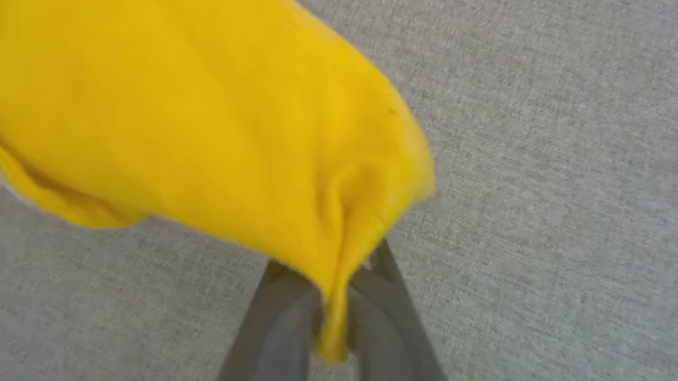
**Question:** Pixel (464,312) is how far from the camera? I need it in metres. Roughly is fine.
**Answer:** 0.13 m

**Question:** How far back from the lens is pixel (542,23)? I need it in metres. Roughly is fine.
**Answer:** 0.15 m

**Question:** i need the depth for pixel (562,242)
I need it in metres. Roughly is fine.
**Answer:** 0.14 m

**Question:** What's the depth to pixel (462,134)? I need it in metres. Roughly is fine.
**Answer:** 0.14 m

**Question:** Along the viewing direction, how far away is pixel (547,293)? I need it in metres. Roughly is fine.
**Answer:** 0.13 m

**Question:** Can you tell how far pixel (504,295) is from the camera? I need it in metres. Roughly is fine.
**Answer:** 0.13 m

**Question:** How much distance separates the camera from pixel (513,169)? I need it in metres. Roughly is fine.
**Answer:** 0.14 m

